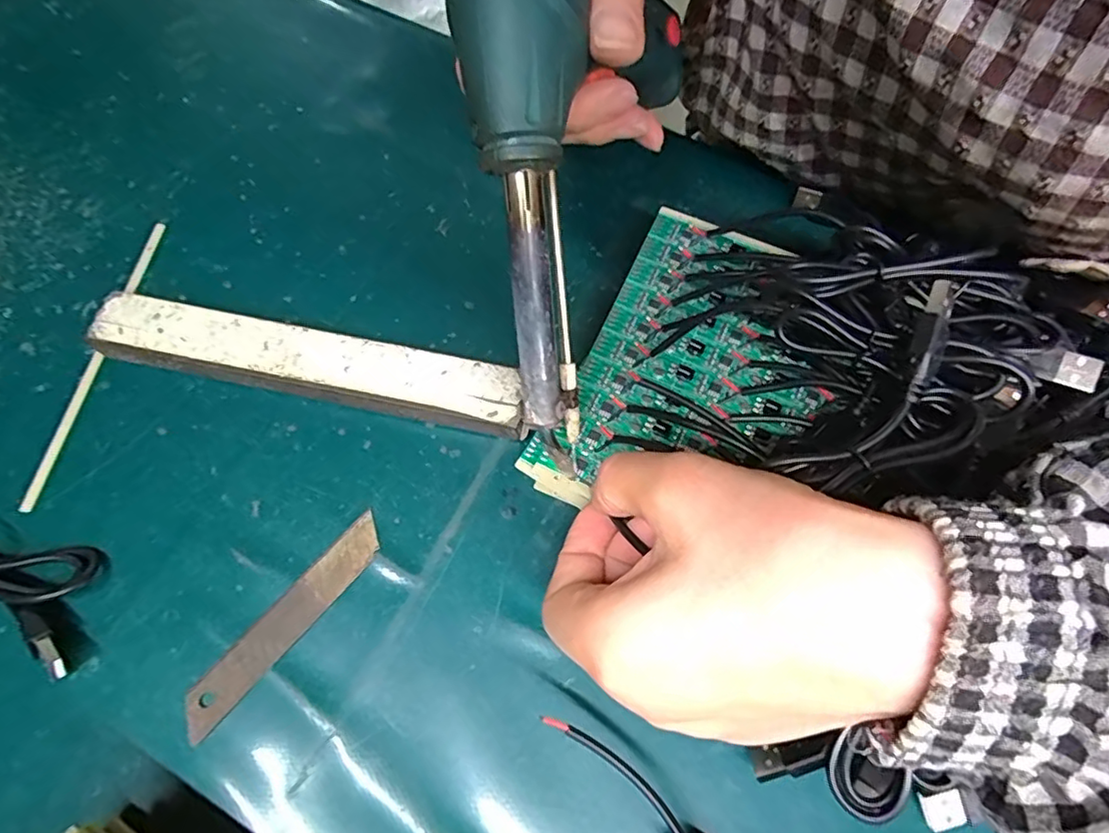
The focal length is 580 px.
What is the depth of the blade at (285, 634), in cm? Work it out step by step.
Endpoints: (376, 529), (186, 726)
Real size: about 10.8 cm
Size in pixels = sqrt((376 - 186)^2 + (726 - 529)^2) = 274 px
Depth = focal length * real size / size in pixels = 580 * 10.8 / 274 = 22.9 cm
